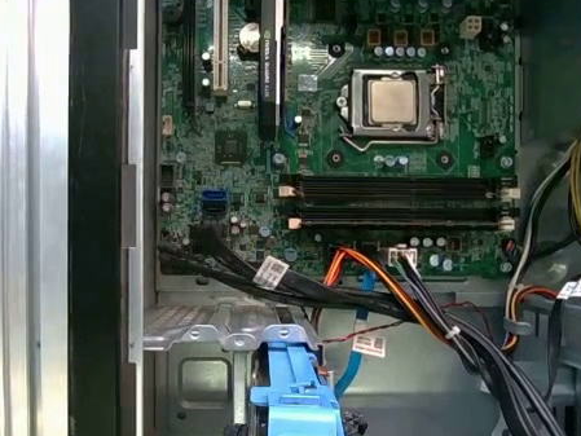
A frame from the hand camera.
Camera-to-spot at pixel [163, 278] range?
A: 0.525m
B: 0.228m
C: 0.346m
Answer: C: 0.346m
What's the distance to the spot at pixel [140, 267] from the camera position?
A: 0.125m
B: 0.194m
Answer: B: 0.194m
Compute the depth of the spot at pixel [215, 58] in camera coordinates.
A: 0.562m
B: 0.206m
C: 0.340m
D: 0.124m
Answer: C: 0.340m
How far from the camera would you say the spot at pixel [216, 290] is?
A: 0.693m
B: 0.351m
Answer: B: 0.351m
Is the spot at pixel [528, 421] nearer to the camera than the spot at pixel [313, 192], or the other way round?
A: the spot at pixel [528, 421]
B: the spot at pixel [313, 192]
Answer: A: the spot at pixel [528, 421]
